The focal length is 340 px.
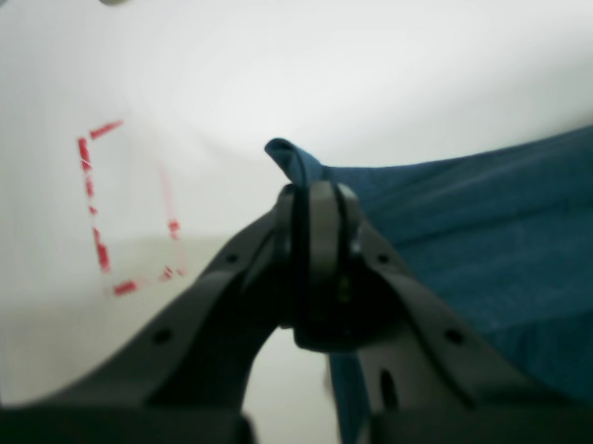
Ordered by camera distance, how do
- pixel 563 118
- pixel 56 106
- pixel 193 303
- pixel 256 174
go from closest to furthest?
pixel 193 303
pixel 563 118
pixel 256 174
pixel 56 106

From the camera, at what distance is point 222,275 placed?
0.261ft

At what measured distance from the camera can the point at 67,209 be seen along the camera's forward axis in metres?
0.318

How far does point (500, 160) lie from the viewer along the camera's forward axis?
0.179 meters

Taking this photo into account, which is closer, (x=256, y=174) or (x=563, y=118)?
(x=563, y=118)

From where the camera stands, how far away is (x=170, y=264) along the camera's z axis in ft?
0.880

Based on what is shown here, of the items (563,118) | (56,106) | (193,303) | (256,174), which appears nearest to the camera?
(193,303)

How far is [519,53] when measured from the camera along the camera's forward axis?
0.640 ft

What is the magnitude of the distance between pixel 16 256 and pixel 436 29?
1.356ft

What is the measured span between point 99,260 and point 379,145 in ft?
0.825

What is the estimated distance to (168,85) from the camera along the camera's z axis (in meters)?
0.296

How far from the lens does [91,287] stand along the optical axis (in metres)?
0.296

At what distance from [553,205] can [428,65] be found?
11.6 cm

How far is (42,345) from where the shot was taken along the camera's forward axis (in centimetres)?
30.8

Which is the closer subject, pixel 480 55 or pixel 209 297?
pixel 209 297

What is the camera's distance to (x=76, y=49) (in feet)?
1.146

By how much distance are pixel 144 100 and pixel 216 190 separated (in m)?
0.118

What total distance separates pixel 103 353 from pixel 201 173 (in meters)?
0.169

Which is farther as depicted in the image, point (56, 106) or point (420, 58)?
point (56, 106)

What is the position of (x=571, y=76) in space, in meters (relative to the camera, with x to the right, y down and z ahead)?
(0.157, -0.084, 0.183)

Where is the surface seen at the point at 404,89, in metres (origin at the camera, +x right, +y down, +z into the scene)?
(0.072, -0.088, 0.219)

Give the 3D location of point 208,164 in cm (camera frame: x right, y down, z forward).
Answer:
(-6.9, -4.5, 26.8)

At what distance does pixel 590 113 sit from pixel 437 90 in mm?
84
